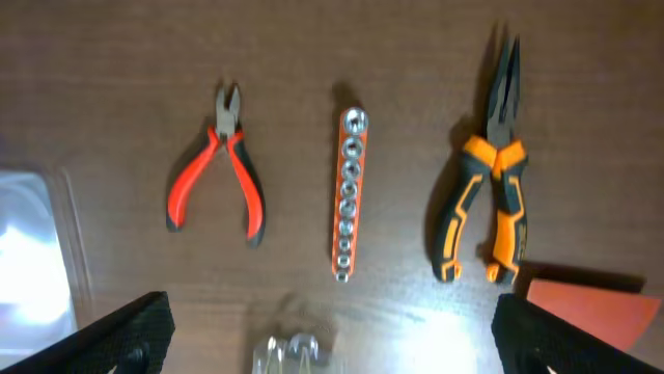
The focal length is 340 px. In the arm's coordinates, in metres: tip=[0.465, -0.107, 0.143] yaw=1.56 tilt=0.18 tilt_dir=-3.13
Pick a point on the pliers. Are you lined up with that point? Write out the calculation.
Pliers: at (224, 133)
Spot straight below the gripper: (331, 182)
Error right in the picture ~ -0.070 m
Error up in the picture ~ 0.035 m
Picture right, in the arm's axes = (cos(yaw), sin(yaw)) = (cos(1.56), sin(1.56)) = (0.011, 1.000)
Picture up, in the arm's axes = (-sin(yaw), cos(yaw)) = (-1.000, 0.011)
Move = error right * picture right + error up * picture up = -0.070 * (0.011, 1.000) + 0.035 * (-1.000, 0.011) = (-0.036, -0.070) m
Goal = tip + move = (0.465, -0.107) + (-0.036, -0.070) = (0.429, -0.177) m
Distance to move = sqrt((-0.036)**2 + (-0.070)**2) = 0.079 m
Lined up (within 0.02 m)? 0.079 >= 0.02, so no
